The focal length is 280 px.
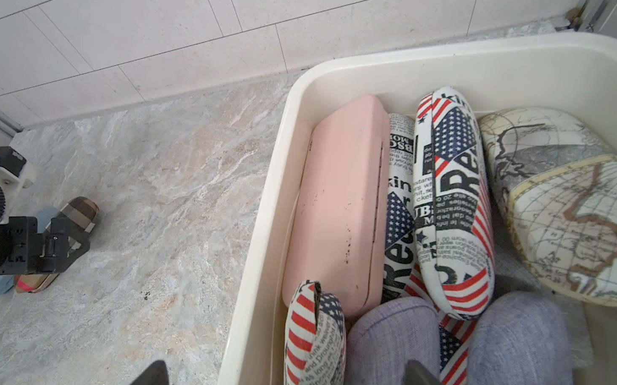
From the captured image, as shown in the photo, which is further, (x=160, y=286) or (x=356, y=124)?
(x=160, y=286)

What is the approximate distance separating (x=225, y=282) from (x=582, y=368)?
0.337 metres

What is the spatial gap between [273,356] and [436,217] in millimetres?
138

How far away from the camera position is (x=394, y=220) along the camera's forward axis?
208 mm

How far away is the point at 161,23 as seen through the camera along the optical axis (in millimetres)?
486

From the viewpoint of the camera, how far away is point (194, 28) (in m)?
0.496

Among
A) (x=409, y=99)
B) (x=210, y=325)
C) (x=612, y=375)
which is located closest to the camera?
(x=612, y=375)

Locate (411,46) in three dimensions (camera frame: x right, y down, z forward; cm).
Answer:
(17.8, -23.8, 54.1)

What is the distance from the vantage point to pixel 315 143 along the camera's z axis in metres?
0.258

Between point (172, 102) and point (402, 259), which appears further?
point (172, 102)

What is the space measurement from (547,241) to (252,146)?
1.321 feet

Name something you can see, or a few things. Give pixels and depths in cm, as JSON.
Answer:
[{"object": "cream-white tub", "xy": [269, 205], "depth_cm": 20.3}, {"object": "pink case", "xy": [335, 205], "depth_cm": 20.4}, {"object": "small flag-print case", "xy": [314, 359], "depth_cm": 11.6}, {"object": "map-print case", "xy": [582, 205], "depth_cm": 16.6}]

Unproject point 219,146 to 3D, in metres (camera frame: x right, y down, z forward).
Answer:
(-0.161, -0.075, 0.498)

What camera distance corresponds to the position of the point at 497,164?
0.209m

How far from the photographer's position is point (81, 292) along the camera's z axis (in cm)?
40.2

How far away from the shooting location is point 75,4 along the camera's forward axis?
453mm

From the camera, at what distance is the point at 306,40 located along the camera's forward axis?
524 millimetres

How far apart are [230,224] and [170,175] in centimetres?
16.6
